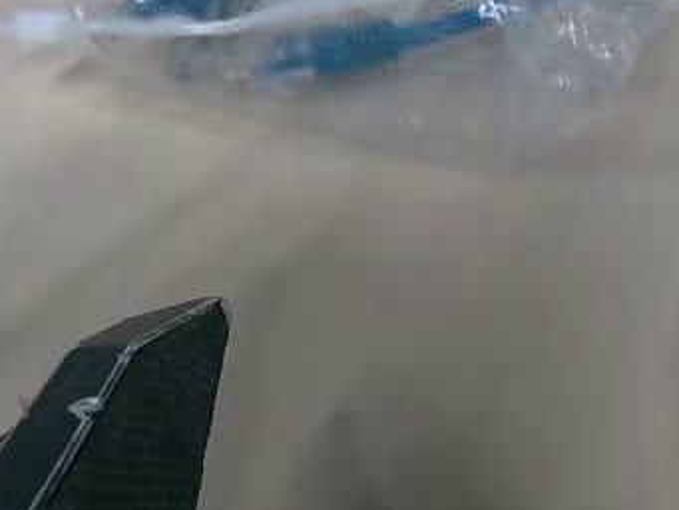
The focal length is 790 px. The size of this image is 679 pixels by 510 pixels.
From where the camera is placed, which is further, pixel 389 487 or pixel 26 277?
pixel 26 277

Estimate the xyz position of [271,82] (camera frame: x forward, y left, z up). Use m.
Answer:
(0.171, 0.014, 0.037)

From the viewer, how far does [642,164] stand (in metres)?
0.14

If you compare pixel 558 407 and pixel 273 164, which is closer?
pixel 558 407

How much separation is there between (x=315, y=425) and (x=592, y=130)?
80 mm

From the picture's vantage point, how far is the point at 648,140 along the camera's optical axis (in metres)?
0.15

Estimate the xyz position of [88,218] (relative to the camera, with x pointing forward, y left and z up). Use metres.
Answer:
(0.160, 0.049, 0.007)

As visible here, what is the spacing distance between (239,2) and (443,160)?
0.05m

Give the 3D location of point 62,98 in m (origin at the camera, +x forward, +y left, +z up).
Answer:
(0.187, 0.063, 0.036)

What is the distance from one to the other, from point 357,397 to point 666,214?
0.06 meters

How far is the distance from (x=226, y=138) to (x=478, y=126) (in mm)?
53

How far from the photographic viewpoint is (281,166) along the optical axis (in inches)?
6.31

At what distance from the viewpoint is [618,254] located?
13.0 centimetres

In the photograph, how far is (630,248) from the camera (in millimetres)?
131

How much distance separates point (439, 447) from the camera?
0.11m

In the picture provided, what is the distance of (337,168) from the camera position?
157 millimetres

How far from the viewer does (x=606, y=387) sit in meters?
0.11

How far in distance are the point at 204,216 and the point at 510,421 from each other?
72 millimetres

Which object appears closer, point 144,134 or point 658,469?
point 658,469

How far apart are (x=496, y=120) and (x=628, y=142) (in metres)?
0.03

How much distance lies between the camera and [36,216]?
162mm
